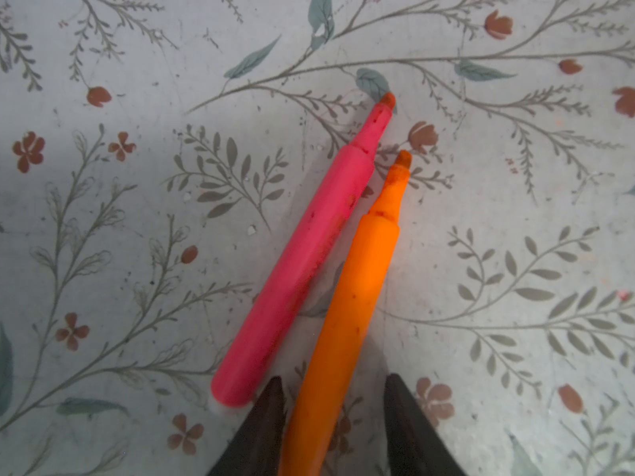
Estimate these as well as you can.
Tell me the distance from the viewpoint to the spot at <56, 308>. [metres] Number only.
0.12
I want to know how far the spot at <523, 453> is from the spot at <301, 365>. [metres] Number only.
0.08
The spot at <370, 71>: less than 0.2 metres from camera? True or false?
true
